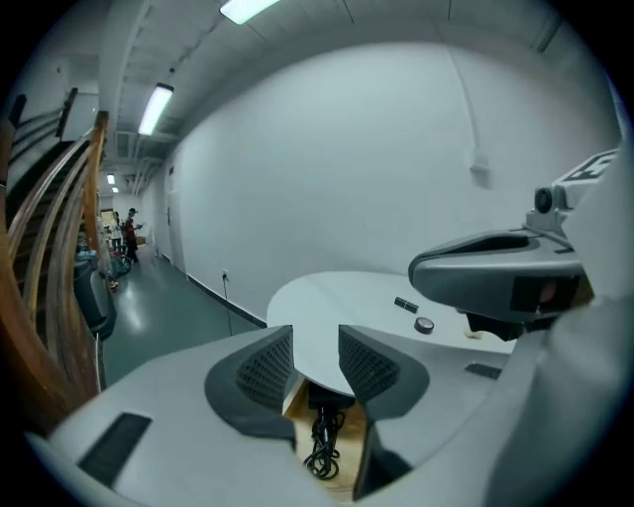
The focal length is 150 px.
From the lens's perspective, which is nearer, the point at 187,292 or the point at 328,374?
the point at 328,374

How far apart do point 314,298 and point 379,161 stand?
69.7cm

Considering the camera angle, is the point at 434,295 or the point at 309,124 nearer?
the point at 434,295

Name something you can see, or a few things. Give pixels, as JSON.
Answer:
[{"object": "corridor", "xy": [158, 307]}, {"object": "open wooden drawer", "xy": [296, 402]}, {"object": "black hair dryer", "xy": [322, 398]}]

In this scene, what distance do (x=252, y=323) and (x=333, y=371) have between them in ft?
4.476

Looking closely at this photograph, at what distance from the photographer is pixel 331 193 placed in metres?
0.779

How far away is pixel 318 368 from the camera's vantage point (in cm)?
22.1

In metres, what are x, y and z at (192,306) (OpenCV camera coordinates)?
(-1.481, 0.625, 1.415)

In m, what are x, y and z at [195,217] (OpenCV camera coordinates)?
(-1.499, -0.446, 1.514)

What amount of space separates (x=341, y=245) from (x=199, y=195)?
5.693 feet

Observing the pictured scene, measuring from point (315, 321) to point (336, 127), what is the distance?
3.117 feet

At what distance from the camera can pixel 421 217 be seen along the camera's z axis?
0.606 metres

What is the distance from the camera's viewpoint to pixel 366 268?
2.490 ft

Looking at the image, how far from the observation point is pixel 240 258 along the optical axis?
3.981 ft

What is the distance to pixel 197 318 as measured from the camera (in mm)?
1259

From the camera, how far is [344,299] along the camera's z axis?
45.0 centimetres

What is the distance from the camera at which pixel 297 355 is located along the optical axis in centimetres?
24.5

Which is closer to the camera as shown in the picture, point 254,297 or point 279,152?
point 279,152
